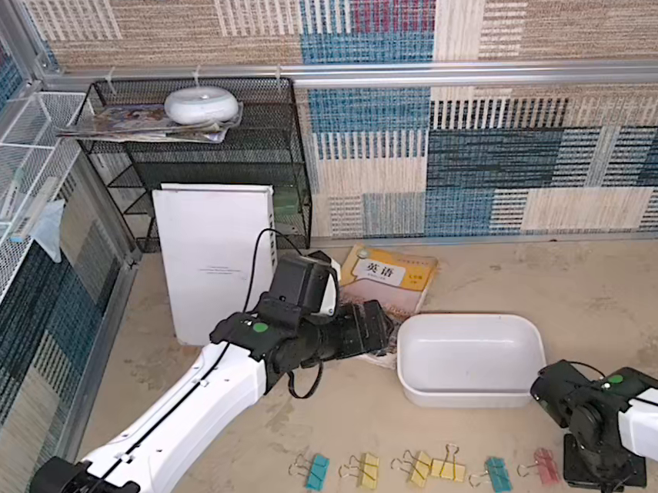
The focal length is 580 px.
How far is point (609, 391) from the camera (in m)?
0.629
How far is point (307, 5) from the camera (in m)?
0.883
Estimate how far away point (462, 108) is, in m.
1.039
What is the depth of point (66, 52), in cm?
93.1
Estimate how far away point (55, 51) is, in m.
0.930
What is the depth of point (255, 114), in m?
1.042
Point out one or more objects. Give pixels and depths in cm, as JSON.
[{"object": "white round device", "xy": [197, 105], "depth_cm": 87.6}, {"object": "black wire mesh shelf", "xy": [263, 148], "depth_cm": 110.0}, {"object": "magazine on shelf top", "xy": [150, 122], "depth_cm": 92.0}]
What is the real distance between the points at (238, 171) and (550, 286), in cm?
65.1
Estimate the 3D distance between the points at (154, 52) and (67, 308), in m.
0.469
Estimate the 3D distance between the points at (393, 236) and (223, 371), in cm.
75.6
